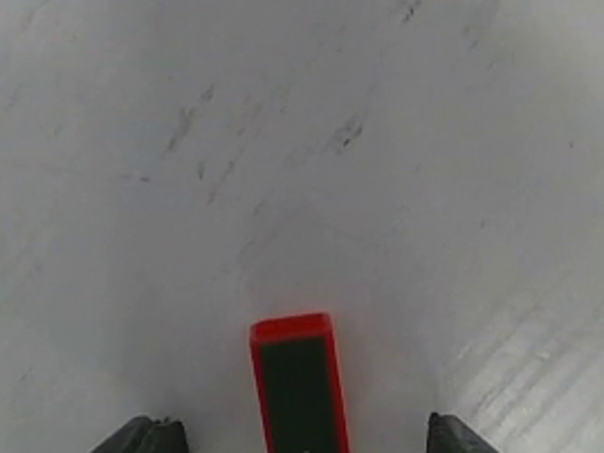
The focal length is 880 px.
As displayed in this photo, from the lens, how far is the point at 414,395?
149 millimetres

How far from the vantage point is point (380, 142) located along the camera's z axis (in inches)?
5.60

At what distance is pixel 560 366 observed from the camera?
14.8 cm

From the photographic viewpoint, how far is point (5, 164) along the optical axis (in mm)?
142

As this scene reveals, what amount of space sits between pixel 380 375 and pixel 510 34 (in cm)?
5.9

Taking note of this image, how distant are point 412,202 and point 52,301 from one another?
0.061m

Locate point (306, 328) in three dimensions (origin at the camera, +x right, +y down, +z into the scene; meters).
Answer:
(0.001, 0.016, 0.138)

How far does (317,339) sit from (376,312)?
15mm

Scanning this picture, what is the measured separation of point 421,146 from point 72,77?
0.182ft

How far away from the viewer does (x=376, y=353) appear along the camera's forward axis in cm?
14.8

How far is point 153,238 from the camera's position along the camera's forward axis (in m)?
0.144

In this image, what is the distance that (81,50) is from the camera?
0.139m

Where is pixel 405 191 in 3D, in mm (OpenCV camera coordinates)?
(17, -5, 144)

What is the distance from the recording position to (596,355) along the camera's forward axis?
14.8 centimetres

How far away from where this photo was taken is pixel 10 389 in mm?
147

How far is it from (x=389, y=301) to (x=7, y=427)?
0.069 metres

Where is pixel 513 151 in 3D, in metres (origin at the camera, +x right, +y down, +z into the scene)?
(0.034, -0.012, 0.143)

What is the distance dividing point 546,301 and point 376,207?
0.033 meters
